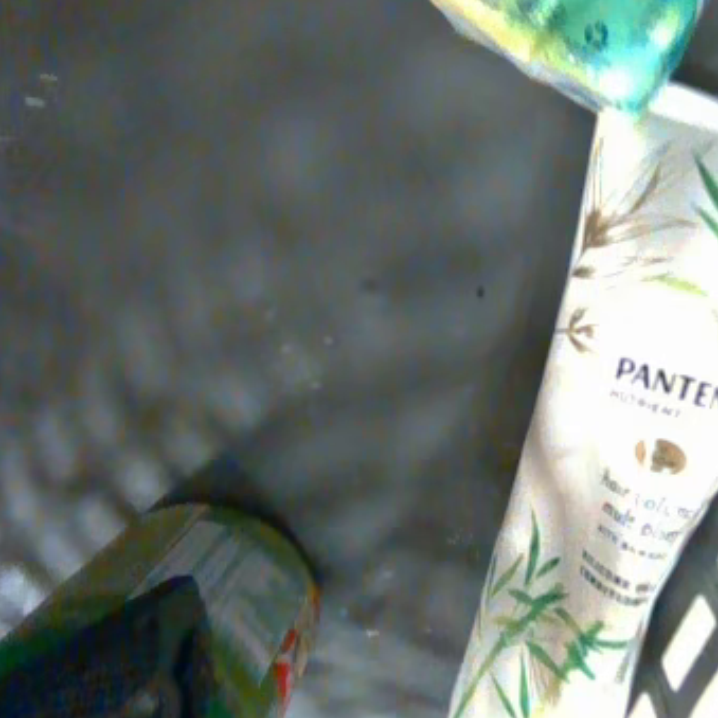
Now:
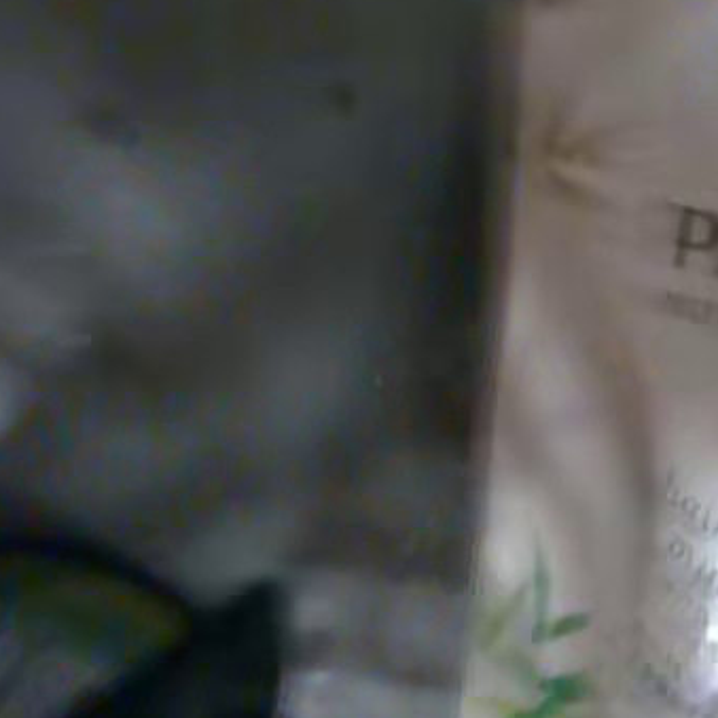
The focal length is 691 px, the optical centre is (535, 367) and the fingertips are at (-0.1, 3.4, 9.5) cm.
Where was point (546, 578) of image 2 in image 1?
[537, 544]
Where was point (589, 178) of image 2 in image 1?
[586, 341]
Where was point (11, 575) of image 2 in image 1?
[228, 514]
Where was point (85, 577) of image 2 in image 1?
[266, 527]
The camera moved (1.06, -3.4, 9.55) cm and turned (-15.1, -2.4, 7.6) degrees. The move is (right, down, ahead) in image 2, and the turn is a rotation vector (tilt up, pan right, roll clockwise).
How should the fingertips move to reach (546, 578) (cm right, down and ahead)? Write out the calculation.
In image 1: (537, 544)
Lens distortion: small
Corrected for the turn = (537, 544) rotated by (15.1, 2.4, -7.6) degrees = (576, 355)
Disparity in y = 355 - 578 = -223 px
Pixels from centre = 355 - 367 = -12 px
Depth = (focal length × move down - pixels from centre × move ahead) / disparity = (691 × (-3.4) - (-12) × 9.55) / (-223) = (-2349.4 - (-114.6)) / (-223) = -2234.8 / (-223) = 10.0 cm
Right of the camera = (x - centre x) × depth / focal length = (546 - 535) × 10.0 / 691 = 0.2 cm
Down from the camera = (y - centre y) × depth / focal length = (578 - 367) × 10.0 / 691 = 3.1 cm
From the fingertips = (right, down, depth) - fingertips = (0.2, 3.1, 10.0) - (-0.1, 3.4, 9.5) = (0.3, -0.3, 0.5) cm
Would the fingertips close on that exact spot? maybe
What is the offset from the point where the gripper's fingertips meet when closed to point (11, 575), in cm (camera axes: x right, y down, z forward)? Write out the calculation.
In image 1: (228, 514)
Lens distortion: small
Corrected for the turn = (228, 514) rotated by (15.1, 2.4, -7.6) degrees = (279, 365)
Disparity in x = 279 - 11 = 268 px
Pixels from centre = 279 - 535 = -256 px
Depth = (focal length × move right - pixels from centre × move ahead) / disparity = (691 × 1.06 - (-256) × 9.55) / 268 = (732.46 - (-2444.8)) / 268 = 3177.26 / 268 = 11.9 cm
Right of the camera ≈ -9.2 cm
Down from the camera ≈ 3.6 cm
From the fingertips = (right, down, depth) - fingertips = (-9.2, 3.6, 11.9) - (-0.1, 3.4, 9.5) = (-9.1, 0.2, 2.4) cm
Would the fingertips close on that exact spot? no
